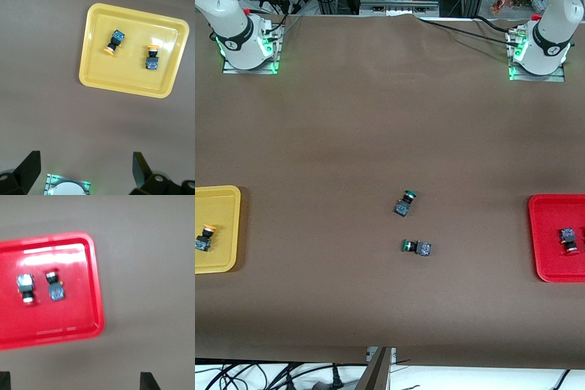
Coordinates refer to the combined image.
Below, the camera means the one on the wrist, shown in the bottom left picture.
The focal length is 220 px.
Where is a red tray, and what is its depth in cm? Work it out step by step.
Pixel: (94, 286)
Opposite edges: (24, 238), (38, 344)
Span in the image = √((38 - 24)² + (344 - 238)²) = 107 px
Real span ≈ 26.0 cm
Distance = focal length × real span / span in the image = 220 × 26.0 / 107 = 53.5 cm
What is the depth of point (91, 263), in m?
0.535
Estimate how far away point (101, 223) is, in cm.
55.7
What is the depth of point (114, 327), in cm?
57.4
